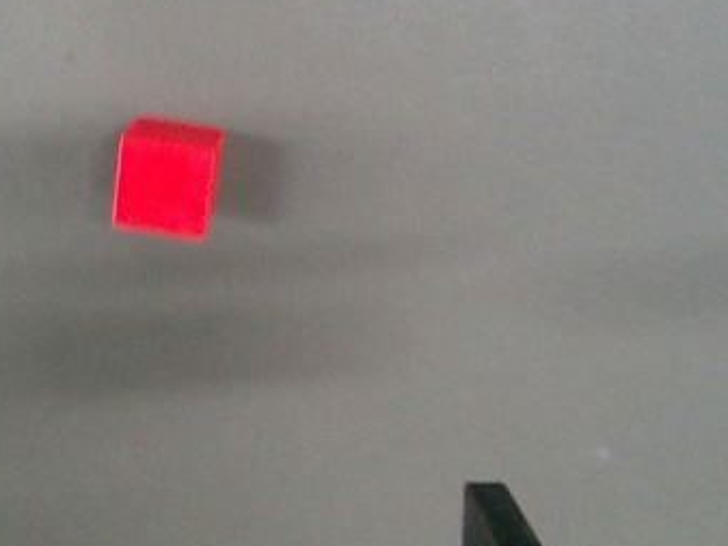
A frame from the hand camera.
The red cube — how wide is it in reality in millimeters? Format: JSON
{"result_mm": 36}
